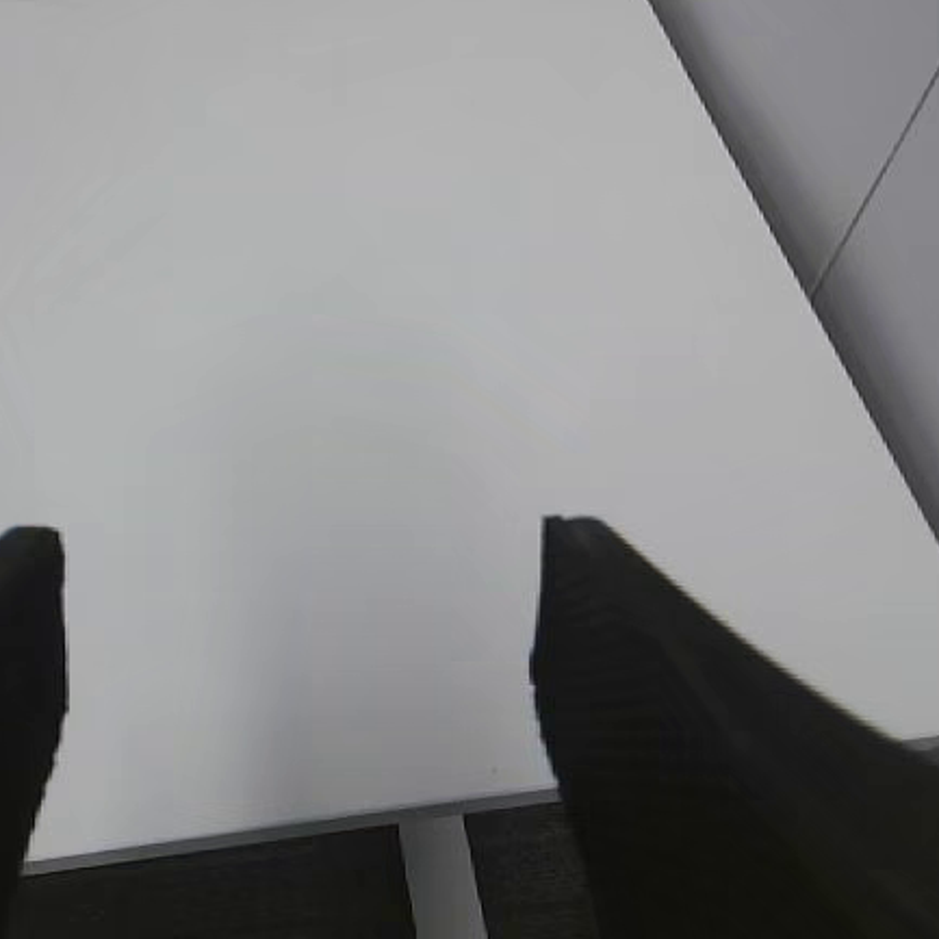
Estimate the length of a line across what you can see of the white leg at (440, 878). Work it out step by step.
Actual size ≈ 5.4 cm
Edges: (409, 884), (473, 872)
Size in pixels = √((473 − 409)² + (884 − 872)²) = 65 px
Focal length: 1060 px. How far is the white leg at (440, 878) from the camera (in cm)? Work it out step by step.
Distance from the camera = focal length × actual size ÷ size in pixels = 1060 × 5.4 ÷ 65 = 88.1 cm
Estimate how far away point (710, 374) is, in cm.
41.2
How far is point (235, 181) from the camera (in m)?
0.478
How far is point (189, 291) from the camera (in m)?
0.441
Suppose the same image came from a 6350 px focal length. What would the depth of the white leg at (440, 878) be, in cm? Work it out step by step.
Distance from the camera = focal length × actual size ÷ size in pixels = 6350 × 5.4 ÷ 65 = 527.5 cm
